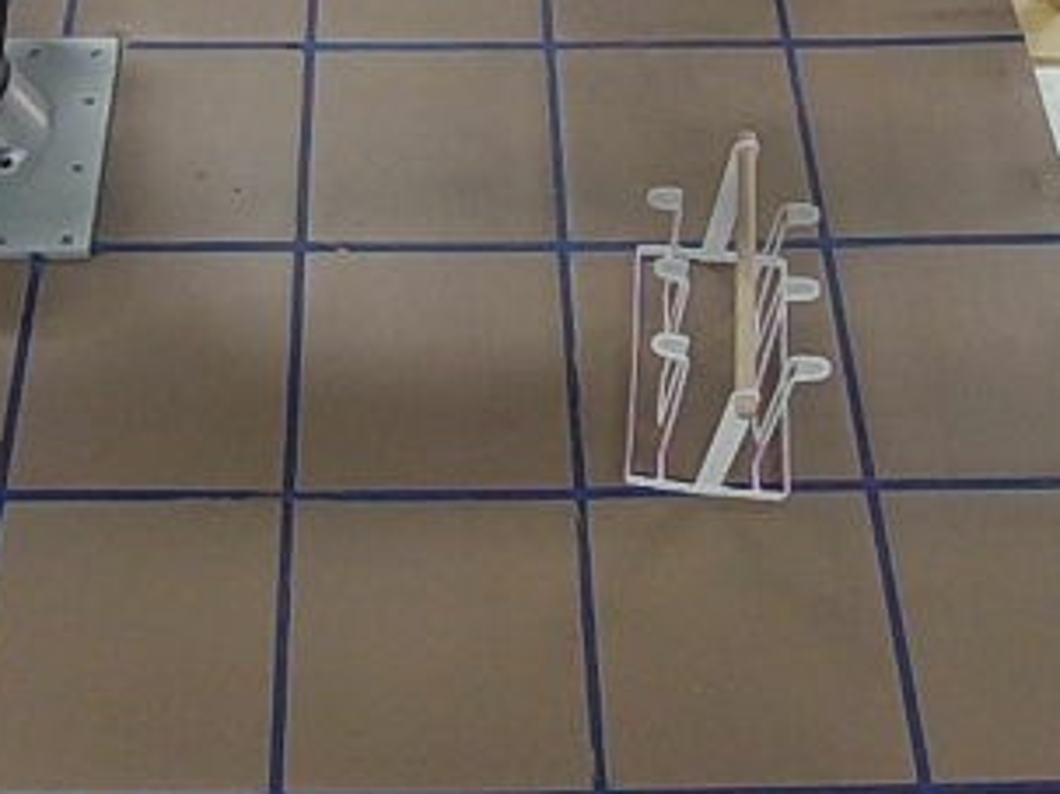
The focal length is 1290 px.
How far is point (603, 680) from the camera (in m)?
0.986
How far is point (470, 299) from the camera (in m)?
1.154
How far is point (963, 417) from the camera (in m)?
1.090
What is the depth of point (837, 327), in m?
1.138
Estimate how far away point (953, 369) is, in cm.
111.5
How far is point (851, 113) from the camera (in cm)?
125.4
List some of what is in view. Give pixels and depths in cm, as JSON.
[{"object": "white wire cup rack", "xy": [711, 337], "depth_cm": 112.4}]
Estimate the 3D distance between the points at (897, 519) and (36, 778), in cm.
70.0
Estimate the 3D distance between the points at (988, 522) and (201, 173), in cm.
75.4
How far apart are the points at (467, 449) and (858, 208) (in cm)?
43.9
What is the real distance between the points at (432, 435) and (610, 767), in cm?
29.9
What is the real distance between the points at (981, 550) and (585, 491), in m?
0.316
